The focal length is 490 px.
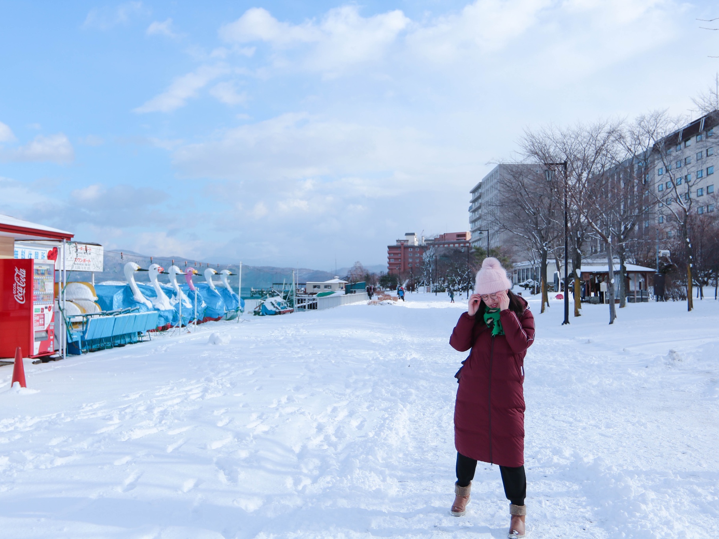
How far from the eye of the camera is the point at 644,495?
11.8 feet

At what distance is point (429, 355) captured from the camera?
1102cm

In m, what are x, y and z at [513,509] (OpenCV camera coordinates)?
(1.00, 1.55, 3.15)

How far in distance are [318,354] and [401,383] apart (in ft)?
11.5

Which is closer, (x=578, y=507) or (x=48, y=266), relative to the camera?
(x=578, y=507)

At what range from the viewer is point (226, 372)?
8528 millimetres

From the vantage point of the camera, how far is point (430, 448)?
4.73 m

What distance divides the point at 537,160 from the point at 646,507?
71.3 ft

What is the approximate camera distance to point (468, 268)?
2343 inches

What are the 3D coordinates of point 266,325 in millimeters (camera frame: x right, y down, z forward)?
(-3547, 2156, 18417)

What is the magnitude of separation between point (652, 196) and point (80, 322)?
22.8 metres

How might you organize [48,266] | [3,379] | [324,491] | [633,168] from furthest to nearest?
[633,168], [48,266], [3,379], [324,491]

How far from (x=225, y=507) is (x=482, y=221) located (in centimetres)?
7376

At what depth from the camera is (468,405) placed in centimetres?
327

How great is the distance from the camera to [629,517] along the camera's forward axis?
334cm

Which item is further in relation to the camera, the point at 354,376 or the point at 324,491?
the point at 354,376

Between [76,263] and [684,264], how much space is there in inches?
1531

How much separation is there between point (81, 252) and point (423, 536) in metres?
19.0

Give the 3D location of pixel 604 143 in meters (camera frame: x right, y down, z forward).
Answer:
(10.16, -5.21, 20.31)

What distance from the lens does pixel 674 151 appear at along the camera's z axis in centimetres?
2553

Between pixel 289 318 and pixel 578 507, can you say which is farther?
pixel 289 318

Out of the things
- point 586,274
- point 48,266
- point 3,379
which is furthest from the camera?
point 586,274

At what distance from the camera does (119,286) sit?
52.1ft
